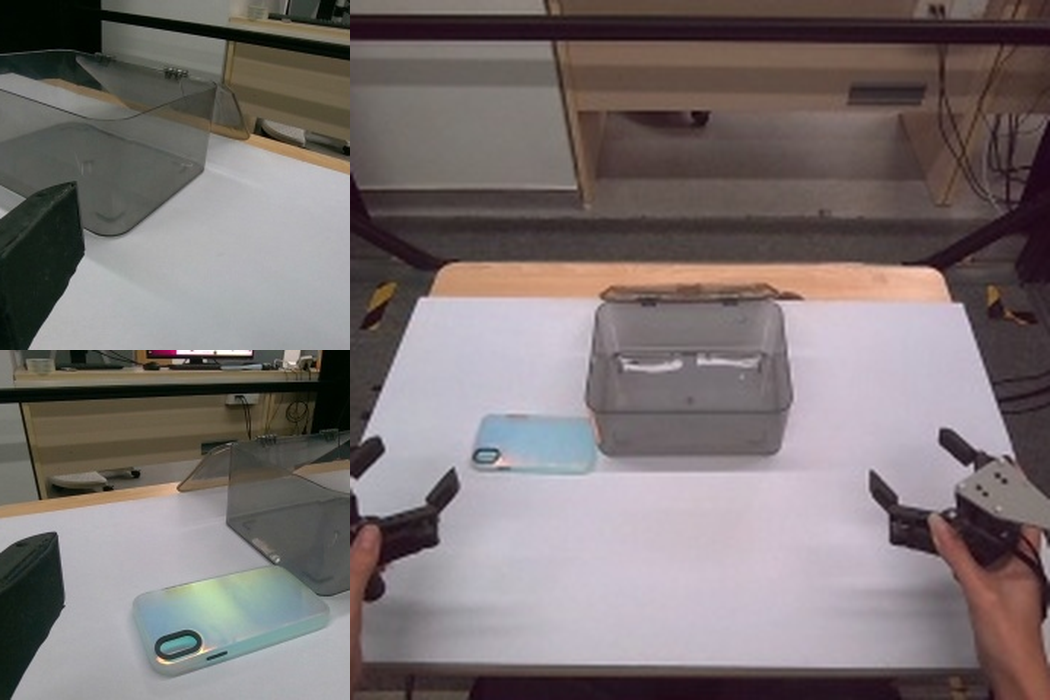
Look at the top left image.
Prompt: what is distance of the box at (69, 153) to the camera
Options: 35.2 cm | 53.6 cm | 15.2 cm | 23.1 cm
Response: 23.1 cm

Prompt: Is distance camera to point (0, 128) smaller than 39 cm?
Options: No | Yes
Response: Yes

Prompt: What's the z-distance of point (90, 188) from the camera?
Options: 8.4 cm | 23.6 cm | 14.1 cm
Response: 23.6 cm

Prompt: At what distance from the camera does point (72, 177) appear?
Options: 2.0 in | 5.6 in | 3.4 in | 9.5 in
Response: 9.5 in

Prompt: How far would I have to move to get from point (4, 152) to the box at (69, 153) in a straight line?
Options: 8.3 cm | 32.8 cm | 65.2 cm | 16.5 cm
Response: 8.3 cm

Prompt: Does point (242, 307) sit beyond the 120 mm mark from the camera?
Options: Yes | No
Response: Yes

